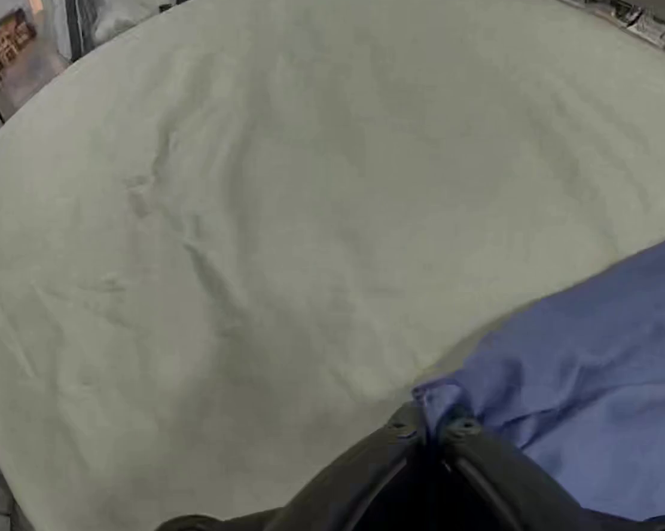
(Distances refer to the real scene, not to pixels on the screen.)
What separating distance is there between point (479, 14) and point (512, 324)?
440 millimetres

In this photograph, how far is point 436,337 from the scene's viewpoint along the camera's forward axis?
131 millimetres

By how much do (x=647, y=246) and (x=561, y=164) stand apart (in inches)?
3.03

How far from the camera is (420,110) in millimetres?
211

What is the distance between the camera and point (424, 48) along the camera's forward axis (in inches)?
10.54

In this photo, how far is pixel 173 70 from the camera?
0.935ft

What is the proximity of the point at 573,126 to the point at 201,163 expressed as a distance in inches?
10.42

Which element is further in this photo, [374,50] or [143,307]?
[374,50]

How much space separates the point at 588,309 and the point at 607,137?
163 millimetres

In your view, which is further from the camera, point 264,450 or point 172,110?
point 172,110

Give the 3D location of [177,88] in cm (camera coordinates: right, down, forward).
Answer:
(-14.5, -14.9, 26.1)

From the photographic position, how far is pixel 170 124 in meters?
0.230

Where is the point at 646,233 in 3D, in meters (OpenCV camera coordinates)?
(0.184, -0.018, 0.141)

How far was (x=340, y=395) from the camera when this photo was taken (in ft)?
0.410

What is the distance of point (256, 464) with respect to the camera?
11.6cm

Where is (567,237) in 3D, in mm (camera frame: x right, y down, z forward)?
(121, -15, 147)

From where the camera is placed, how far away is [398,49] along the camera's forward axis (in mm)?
266

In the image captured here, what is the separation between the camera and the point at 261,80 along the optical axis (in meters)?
0.249

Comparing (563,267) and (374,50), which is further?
(374,50)

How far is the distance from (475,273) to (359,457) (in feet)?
0.313

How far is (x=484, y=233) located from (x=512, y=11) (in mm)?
470
